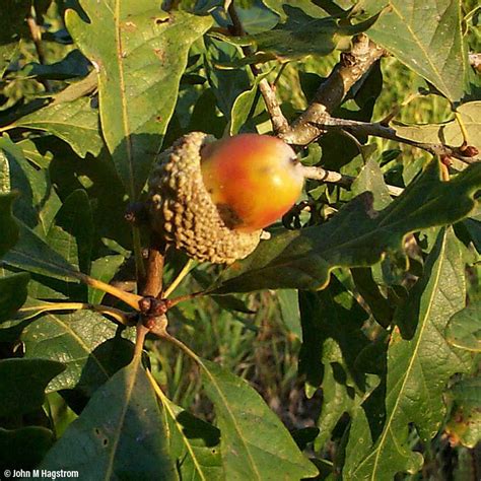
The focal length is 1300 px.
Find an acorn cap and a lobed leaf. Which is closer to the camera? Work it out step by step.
Acorn cap: pixel (192, 206), depth ≈ 24.8 cm
Lobed leaf: pixel (294, 38), depth ≈ 27.7 cm
Compare the depths: 24.8 < 27.7
Answer: acorn cap
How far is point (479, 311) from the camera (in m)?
0.262
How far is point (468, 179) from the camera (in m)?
0.241
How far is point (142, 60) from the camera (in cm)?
27.9
